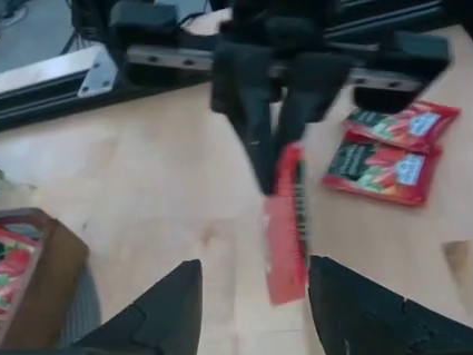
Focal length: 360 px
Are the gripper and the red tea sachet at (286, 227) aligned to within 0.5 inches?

no

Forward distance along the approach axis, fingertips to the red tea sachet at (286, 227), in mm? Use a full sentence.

The gripper's remaining advance to be level with the red tea sachet at (286, 227) is 60 millimetres.

